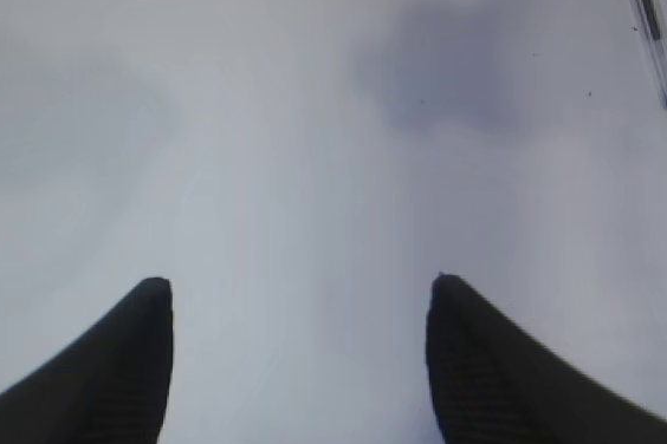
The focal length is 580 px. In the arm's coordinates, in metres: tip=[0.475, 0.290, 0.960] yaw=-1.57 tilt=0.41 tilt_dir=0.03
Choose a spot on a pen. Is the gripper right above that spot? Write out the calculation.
Pen: at (647, 6)
Spot straight below the gripper: (300, 241)
Offset right in the picture ≈ 0.175 m
Offset up in the picture ≈ 0.121 m
Picture right, in the arm's axes = (cos(yaw), sin(yaw)) = (cos(-1.57), sin(-1.57)) = (0.001, -1.000)
Picture up, in the arm's axes = (-sin(yaw), cos(yaw)) = (1.000, 0.001)
Move = offset right × picture right + offset up × picture up = 0.175 × (0.001, -1.000) + 0.121 × (1.000, 0.001) = (0.121, -0.175) m
Target = tip + move = (0.475, 0.290) + (0.121, -0.175) = (0.596, 0.115) m
Length of the move = √(0.121² + (-0.175)²) = 0.213 m
Lined up (within 0.02 m)? 0.213 ≥ 0.02, so no
